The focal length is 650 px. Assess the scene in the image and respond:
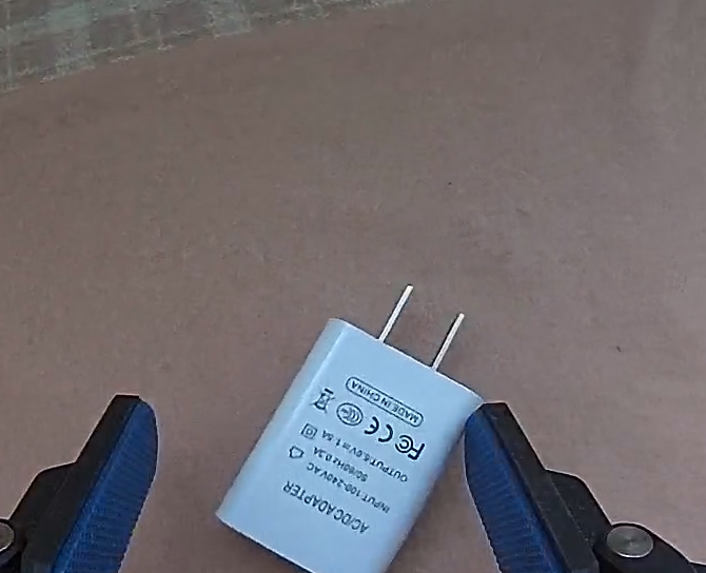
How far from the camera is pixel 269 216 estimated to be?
0.512 feet

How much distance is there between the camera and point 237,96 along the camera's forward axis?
16.6 cm

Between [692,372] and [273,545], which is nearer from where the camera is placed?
[273,545]

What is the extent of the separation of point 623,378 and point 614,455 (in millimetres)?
18

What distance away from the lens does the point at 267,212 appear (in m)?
0.16

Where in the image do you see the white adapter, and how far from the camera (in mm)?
(348, 473), 118 mm

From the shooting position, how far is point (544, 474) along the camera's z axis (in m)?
0.09

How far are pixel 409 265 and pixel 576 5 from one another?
10.1 cm

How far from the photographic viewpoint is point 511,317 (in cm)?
15.0

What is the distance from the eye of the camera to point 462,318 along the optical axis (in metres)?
0.15

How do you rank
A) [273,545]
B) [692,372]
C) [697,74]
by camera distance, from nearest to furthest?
1. [273,545]
2. [692,372]
3. [697,74]

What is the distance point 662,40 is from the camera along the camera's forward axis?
175mm

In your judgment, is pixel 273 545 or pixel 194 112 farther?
pixel 194 112

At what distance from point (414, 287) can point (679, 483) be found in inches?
3.22

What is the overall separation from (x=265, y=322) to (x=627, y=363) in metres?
0.09

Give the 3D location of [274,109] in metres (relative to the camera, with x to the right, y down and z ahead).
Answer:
(-0.020, -0.046, 0.165)

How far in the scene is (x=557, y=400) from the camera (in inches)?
5.68

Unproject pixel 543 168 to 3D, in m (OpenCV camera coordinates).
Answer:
(0.049, -0.030, 0.161)
